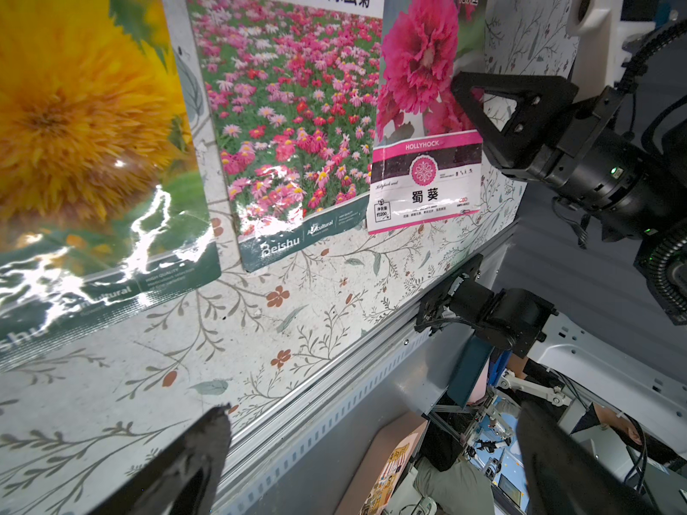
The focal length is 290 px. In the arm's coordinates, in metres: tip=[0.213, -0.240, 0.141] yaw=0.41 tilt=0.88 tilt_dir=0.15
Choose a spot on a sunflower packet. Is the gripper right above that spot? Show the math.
Sunflower packet: at (58, 116)
Going straight down, the gripper lands at: (199, 262)
Error right in the image ≈ -0.021 m
Error up in the image ≈ 0.074 m
Image right, in the arm's axes = (cos(yaw), sin(yaw)) = (cos(0.41), sin(0.41)) = (0.917, 0.399)
Image up, in the arm's axes = (-sin(yaw), cos(yaw)) = (-0.399, 0.917)
Move = error right × image right + error up × image up = -0.021 × (0.917, 0.399) + 0.074 × (-0.399, 0.917) = (-0.049, 0.059) m
Goal = tip + move = (0.213, -0.240) + (-0.049, 0.059) = (0.164, -0.181) m
Length of the move = √((-0.049)² + 0.059²) = 0.077 m
Lined up (within 0.02 m)? 0.077 ≥ 0.02, so no
